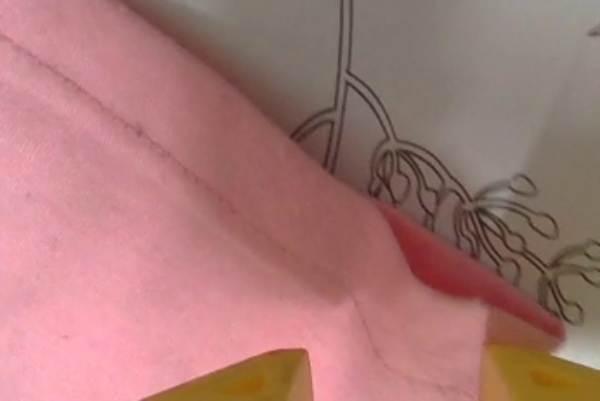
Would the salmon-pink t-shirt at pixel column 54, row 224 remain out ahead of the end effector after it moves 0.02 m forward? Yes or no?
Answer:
Yes
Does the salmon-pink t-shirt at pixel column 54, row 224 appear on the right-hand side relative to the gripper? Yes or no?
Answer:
No
